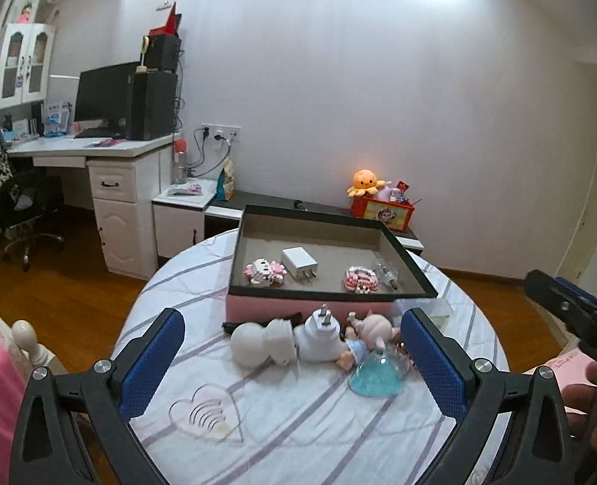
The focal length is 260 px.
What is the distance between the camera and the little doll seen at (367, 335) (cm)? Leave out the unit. 27.5
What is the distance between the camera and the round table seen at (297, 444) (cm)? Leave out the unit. 18.1
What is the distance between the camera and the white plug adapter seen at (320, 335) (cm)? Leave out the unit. 25.8
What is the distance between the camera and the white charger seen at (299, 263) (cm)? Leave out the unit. 39.3
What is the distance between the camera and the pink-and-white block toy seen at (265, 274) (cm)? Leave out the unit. 35.1
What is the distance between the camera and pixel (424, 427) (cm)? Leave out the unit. 20.1
